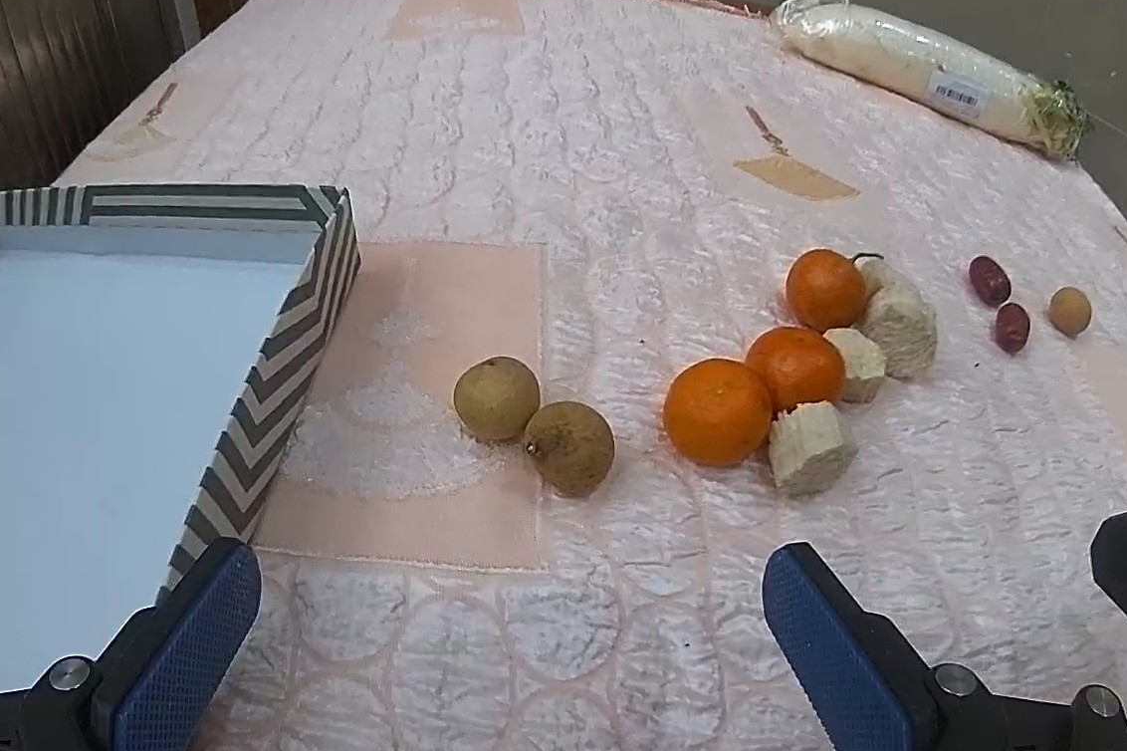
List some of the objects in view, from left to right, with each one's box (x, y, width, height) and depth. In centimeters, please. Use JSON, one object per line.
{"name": "brown kiwi fruit", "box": [453, 357, 88, 85], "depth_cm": 16.9}
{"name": "brown kiwi fruit", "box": [523, 401, 92, 96], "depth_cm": 16.1}
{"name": "white yam piece", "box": [769, 402, 86, 95], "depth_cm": 15.9}
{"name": "white yam piece", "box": [824, 329, 62, 74], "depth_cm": 19.1}
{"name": "white yam piece", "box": [858, 285, 80, 94], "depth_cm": 19.5}
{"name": "red date", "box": [969, 256, 43, 52], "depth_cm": 23.7}
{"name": "red date", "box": [994, 303, 36, 52], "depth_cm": 21.7}

